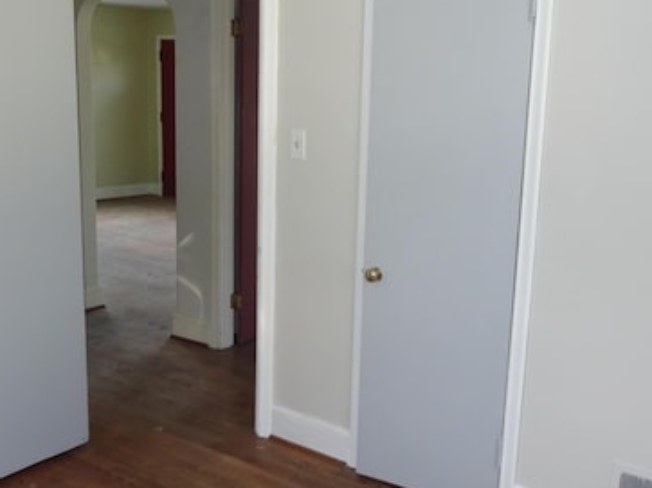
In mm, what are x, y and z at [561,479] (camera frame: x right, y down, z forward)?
(839, 842, 2678)

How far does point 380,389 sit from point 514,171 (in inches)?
40.9

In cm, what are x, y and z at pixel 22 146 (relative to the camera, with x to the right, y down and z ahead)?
(-114, -37, 292)

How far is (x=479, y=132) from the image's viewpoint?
2.67 m

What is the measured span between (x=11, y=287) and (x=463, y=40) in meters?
1.91

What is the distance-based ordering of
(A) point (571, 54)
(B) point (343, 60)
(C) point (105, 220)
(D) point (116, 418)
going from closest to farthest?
(A) point (571, 54), (B) point (343, 60), (D) point (116, 418), (C) point (105, 220)

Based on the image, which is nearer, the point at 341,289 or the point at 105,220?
the point at 341,289

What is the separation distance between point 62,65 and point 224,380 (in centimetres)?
192

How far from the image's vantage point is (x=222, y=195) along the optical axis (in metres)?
4.54

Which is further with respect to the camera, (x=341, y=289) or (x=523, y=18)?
(x=341, y=289)

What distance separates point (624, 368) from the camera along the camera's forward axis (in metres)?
2.49

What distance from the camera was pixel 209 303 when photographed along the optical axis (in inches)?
185

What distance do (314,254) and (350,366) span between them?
0.49m

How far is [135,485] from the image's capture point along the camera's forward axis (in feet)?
9.98

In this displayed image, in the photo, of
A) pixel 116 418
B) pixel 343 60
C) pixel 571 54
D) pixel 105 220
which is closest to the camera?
pixel 571 54

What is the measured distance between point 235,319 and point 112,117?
6.57 m

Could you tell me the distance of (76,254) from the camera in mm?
3174

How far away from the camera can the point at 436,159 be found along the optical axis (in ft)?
9.09

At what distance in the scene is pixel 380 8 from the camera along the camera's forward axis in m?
2.84

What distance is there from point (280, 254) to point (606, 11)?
5.37 ft

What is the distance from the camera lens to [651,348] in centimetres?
243

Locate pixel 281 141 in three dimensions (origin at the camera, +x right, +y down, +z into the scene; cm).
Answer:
(-18, -43, 324)
